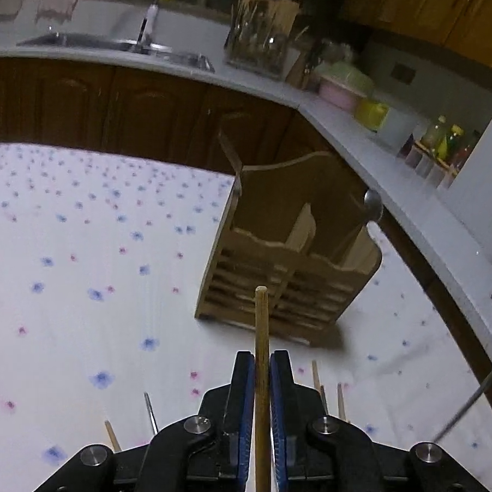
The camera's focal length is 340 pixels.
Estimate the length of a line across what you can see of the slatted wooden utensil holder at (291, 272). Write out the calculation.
Actual size ~ 18.4 cm
Opposite edges: (271, 331), (310, 153)
Size in pixels = sqrt((310 - 271)**2 + (331 - 153)**2) = 182 px
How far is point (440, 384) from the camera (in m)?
0.40
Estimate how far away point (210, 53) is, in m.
1.40
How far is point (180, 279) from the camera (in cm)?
37.3
